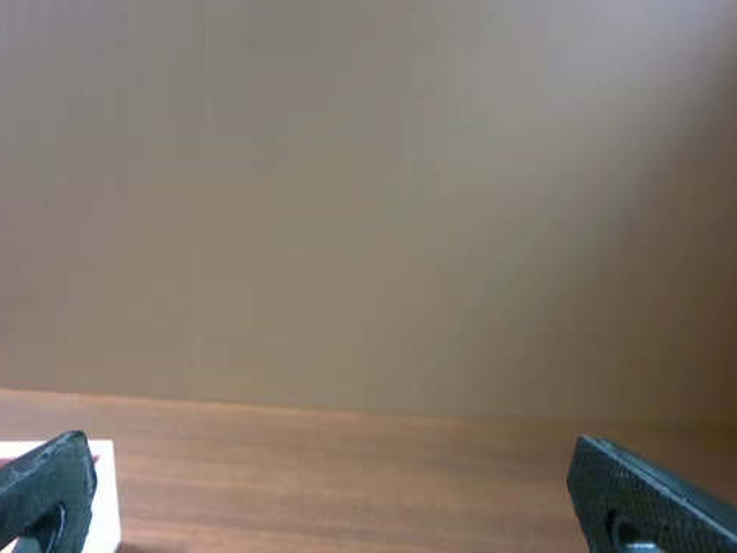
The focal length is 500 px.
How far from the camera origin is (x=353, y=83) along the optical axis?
22.48 inches

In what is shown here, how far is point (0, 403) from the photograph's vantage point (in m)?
0.620

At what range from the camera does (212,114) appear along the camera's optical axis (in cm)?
58.0

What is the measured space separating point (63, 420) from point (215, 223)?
0.994 feet

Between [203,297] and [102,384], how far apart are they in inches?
7.64

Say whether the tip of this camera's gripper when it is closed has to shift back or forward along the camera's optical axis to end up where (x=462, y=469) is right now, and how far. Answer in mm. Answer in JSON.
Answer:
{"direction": "forward", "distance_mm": 448}

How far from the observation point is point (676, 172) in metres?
0.595

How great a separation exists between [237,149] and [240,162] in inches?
0.58

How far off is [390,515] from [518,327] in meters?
0.289

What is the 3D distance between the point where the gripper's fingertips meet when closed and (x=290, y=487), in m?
0.441

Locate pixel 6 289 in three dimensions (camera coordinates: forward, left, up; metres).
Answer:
(0.631, 0.478, -0.017)

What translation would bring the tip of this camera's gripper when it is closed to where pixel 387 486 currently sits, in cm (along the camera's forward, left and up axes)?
(41.1, -2.4, -17.8)

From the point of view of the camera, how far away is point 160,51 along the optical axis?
22.19 inches

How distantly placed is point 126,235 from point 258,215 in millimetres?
172

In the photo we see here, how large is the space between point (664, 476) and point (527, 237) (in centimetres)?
56.1

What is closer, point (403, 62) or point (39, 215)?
point (403, 62)

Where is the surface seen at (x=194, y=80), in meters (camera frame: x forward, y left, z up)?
(0.571, 0.204, 0.229)

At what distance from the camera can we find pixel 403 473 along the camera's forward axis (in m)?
0.529

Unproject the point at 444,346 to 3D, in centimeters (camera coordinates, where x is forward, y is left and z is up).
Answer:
(64.3, -9.6, -8.9)

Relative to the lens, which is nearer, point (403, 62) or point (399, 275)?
point (403, 62)

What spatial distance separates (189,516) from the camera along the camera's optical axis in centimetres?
44.0

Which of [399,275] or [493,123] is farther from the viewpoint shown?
[399,275]

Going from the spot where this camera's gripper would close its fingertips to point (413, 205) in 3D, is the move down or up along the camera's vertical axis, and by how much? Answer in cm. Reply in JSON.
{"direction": "up", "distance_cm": 12.1}

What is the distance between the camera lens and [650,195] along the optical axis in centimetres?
60.1

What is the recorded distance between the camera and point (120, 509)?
0.443m
